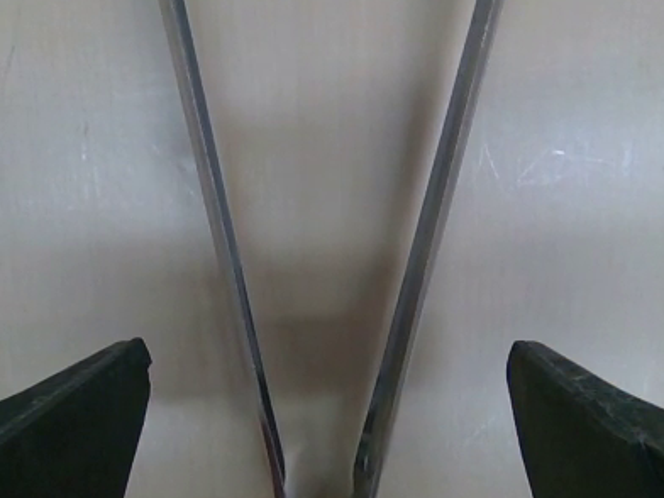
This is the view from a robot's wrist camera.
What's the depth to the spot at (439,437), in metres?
It's about 0.185 m away.
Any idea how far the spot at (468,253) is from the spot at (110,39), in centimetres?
I'd say 10.6 cm.
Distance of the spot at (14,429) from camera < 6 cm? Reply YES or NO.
NO
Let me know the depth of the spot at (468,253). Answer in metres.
About 0.179 m.
